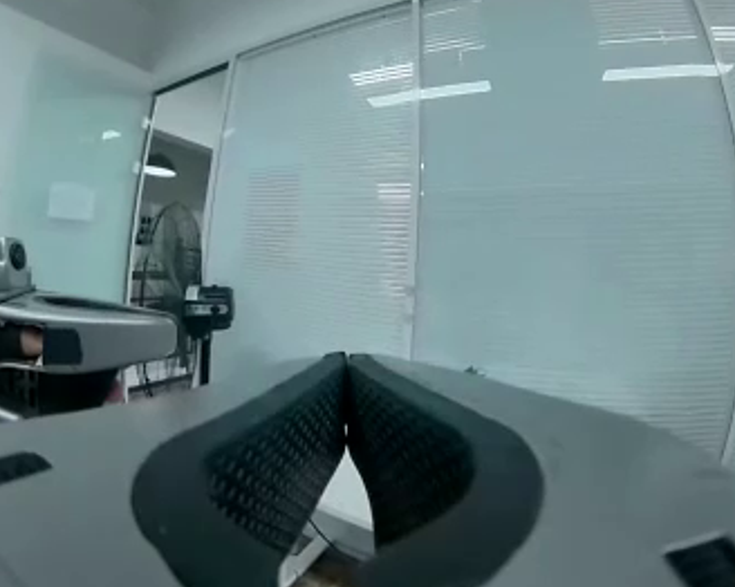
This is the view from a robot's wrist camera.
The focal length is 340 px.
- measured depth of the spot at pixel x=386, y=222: 127 cm
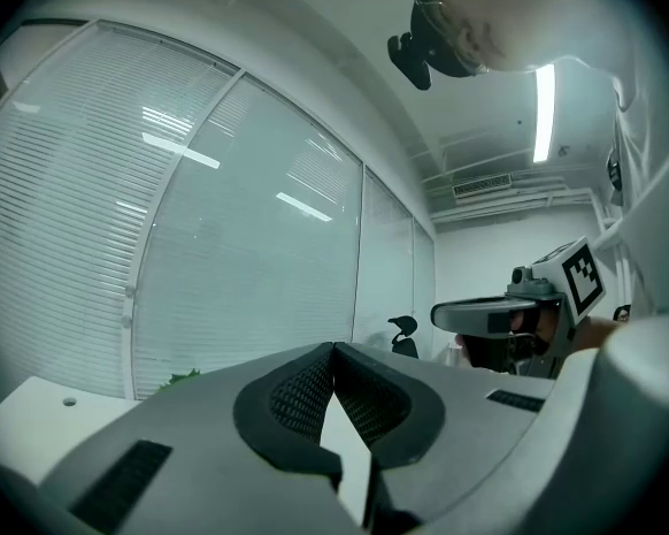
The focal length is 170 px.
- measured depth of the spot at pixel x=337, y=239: 107 cm
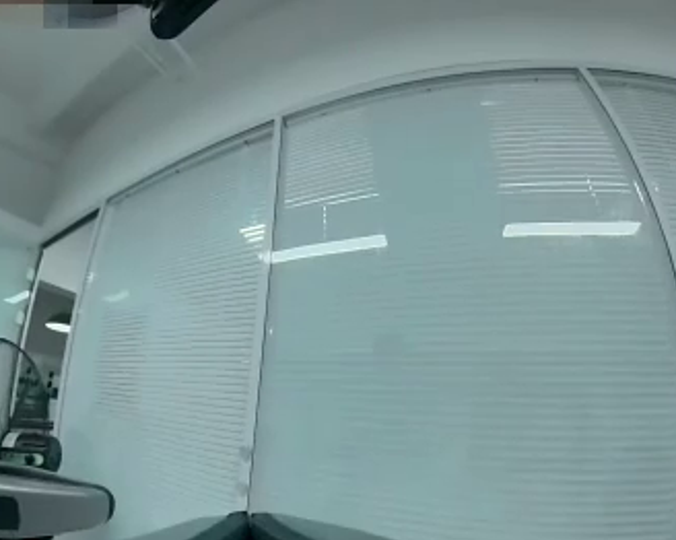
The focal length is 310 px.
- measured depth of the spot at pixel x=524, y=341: 69 cm
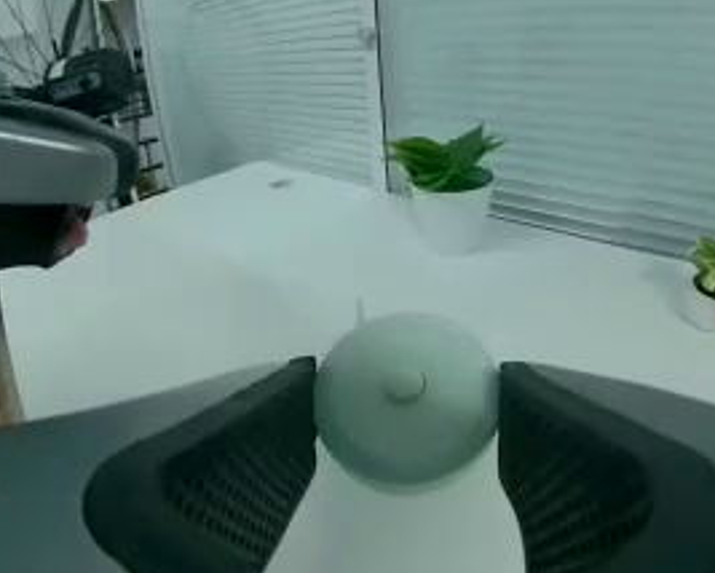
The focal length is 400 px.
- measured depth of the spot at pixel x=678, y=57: 33 cm
